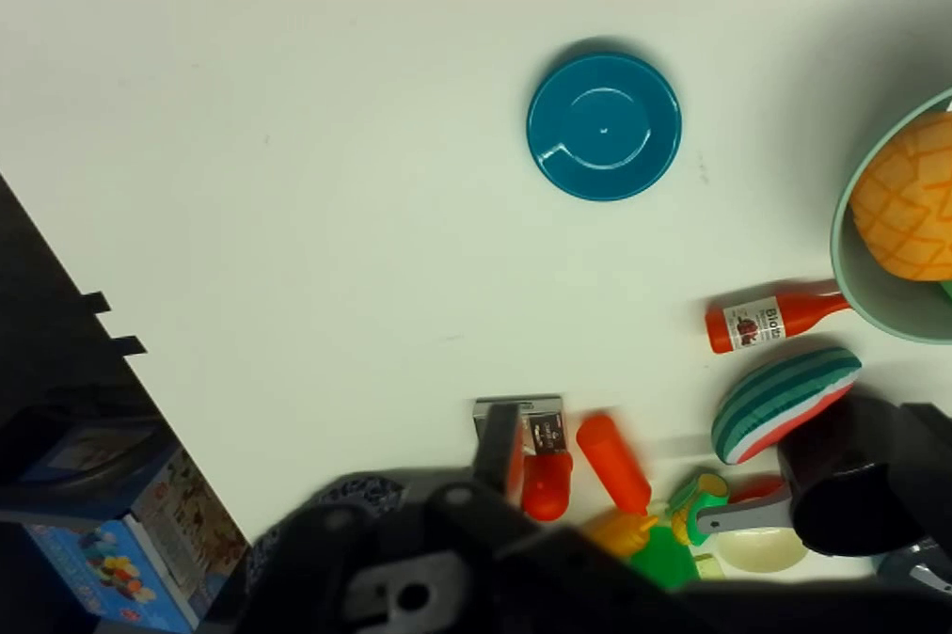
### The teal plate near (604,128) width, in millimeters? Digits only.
100

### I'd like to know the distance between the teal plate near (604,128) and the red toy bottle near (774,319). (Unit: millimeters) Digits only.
180

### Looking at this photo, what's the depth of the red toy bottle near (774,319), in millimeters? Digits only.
493

